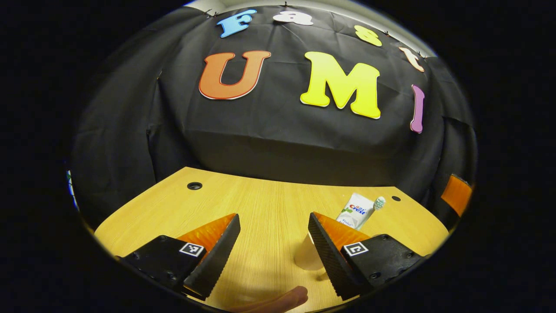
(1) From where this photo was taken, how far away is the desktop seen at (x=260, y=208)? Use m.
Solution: It's roughly 0.327 m from the lens.
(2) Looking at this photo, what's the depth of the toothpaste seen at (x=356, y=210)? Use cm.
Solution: That's 16.4 cm.
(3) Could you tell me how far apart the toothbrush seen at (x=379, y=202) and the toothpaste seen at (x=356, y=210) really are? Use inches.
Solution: Looks like 1.5 in.
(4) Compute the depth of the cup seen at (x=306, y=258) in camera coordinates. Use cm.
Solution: The depth is 14.8 cm.
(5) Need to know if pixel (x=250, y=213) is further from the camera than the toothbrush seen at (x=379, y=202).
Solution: Yes
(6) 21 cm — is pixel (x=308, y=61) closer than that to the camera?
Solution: No
